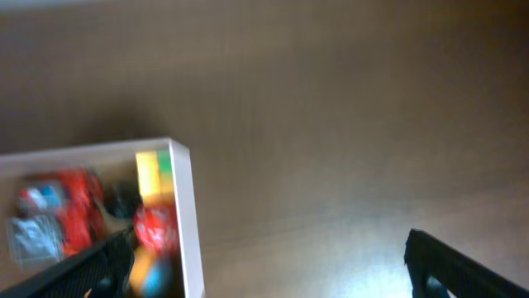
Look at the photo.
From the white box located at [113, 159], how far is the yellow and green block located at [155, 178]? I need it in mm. roughly 82 mm
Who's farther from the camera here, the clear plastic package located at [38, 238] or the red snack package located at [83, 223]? the red snack package
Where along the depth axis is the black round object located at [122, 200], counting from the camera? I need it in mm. roughly 337 mm
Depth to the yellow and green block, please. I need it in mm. roughly 316 mm
